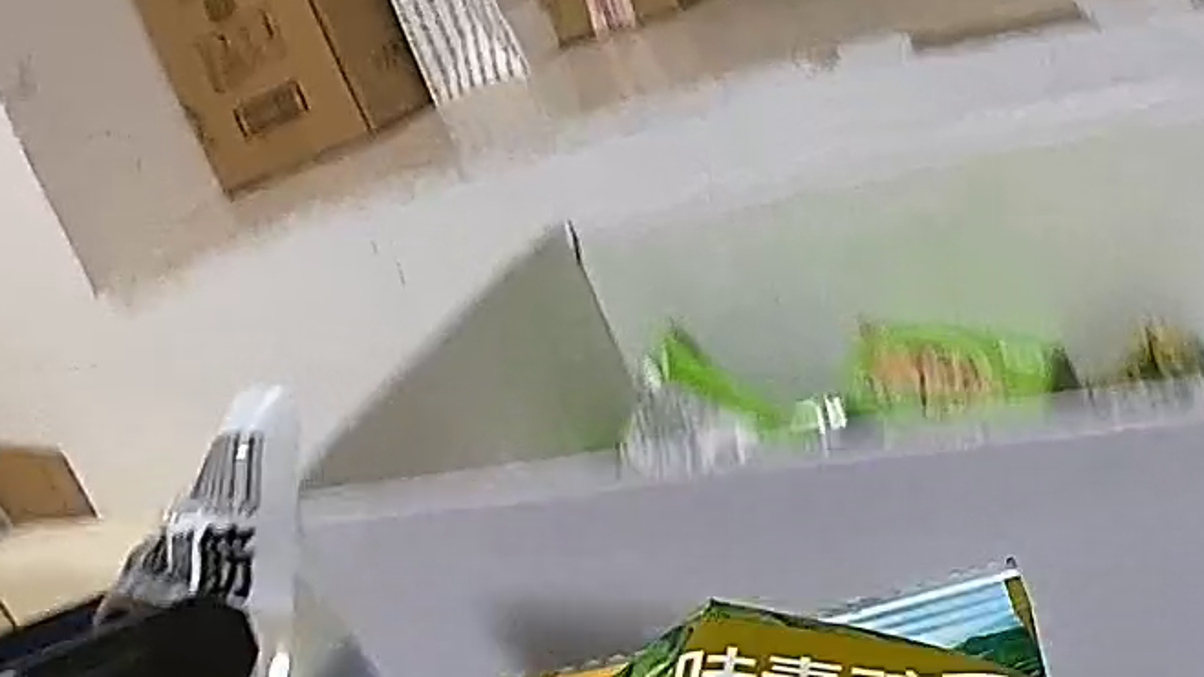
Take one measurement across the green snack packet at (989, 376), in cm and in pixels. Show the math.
Physical span: about 8.2 cm
Edge pixels: (851, 368), (1074, 382)
Span in pixels = sqrt((1074 - 851)^2 + (382 - 368)^2) = 223 px
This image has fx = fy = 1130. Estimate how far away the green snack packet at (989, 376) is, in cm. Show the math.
Distance from the camera = focal length * physical span / span in pixels = 1130 * 8.2 / 223 = 41.6 cm
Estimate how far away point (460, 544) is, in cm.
28.3
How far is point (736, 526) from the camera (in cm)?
25.1
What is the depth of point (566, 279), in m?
0.465
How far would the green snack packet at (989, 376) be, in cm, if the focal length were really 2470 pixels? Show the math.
Distance from the camera = focal length * physical span / span in pixels = 2470 * 8.2 / 223 = 90.8 cm
